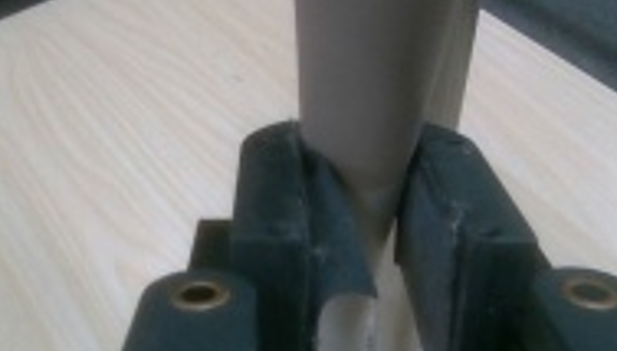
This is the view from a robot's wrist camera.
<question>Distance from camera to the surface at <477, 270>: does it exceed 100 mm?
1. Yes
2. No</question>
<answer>2</answer>
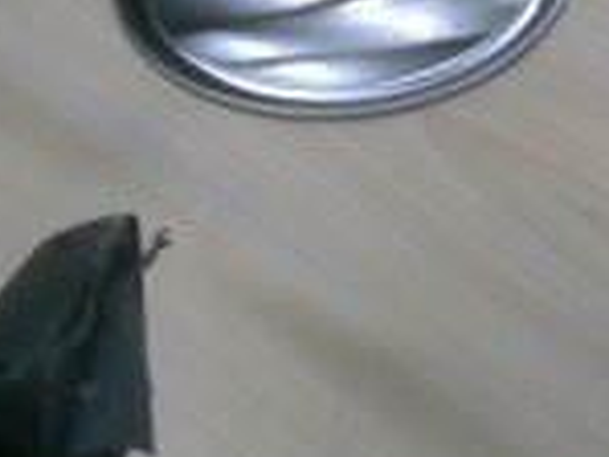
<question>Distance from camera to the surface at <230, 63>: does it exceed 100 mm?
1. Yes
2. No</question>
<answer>1</answer>
